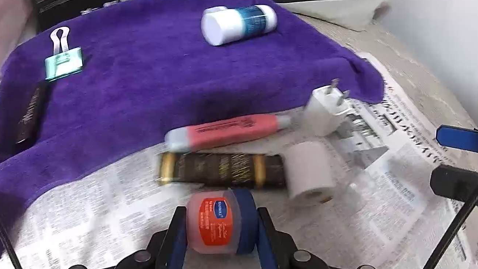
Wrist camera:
If this picture were projected onto a translucent screen, which side would the purple towel at <152, 77> be on for someone watching from behind it: left or right? right
To set a cup down as far from the purple towel at <152, 77> as possible, which side of the image should it go on, left or right? right
